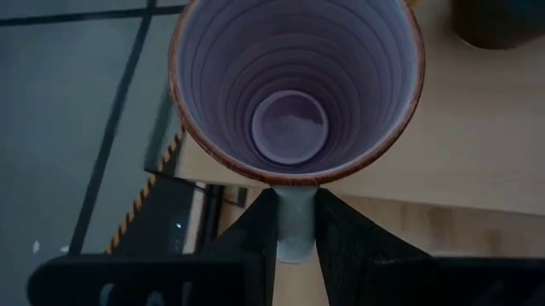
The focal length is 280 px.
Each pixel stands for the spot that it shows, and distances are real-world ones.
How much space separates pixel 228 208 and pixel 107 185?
1250mm

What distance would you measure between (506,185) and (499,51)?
99mm

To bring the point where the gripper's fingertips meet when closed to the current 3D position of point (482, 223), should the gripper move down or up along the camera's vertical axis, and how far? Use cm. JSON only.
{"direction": "down", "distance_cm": 5.4}

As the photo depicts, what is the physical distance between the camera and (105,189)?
1.34 m

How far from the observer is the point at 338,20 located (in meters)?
0.10

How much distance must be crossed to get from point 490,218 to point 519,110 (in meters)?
0.17

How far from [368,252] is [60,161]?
5.893 ft

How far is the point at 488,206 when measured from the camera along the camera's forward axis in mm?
166

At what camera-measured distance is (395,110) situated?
0.08 metres

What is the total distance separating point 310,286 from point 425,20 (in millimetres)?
280

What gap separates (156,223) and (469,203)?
1264 millimetres

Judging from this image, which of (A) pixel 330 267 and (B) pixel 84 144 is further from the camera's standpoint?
(B) pixel 84 144

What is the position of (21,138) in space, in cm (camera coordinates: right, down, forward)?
(-142.6, -9.8, 154.0)

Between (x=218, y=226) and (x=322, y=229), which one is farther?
(x=218, y=226)

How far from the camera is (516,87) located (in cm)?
18.4

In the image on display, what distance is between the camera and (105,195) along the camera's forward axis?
1329 millimetres

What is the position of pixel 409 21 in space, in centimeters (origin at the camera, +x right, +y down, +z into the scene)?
(3.9, -3.9, 7.9)

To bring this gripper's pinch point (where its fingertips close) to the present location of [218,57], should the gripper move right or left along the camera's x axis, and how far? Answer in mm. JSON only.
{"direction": "left", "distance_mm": 31}

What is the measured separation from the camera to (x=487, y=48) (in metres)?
0.20

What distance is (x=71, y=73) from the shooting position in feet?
5.36

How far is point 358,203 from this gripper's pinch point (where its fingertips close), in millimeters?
236

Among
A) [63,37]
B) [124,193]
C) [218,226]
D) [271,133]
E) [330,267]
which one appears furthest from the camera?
[63,37]

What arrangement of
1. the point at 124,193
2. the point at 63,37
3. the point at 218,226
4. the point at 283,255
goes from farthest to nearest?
the point at 63,37, the point at 124,193, the point at 218,226, the point at 283,255

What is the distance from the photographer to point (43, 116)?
5.135ft

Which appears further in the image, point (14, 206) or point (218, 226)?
point (14, 206)

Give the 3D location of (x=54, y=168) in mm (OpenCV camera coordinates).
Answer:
(-1158, 70, 1435)

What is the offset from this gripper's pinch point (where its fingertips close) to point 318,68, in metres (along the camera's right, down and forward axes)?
(0.010, -0.059, 0.017)
